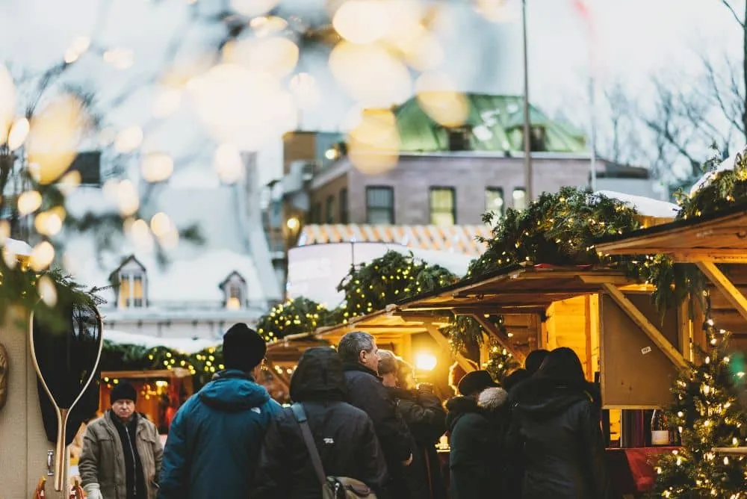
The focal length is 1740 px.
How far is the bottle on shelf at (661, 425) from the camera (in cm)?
1435.9
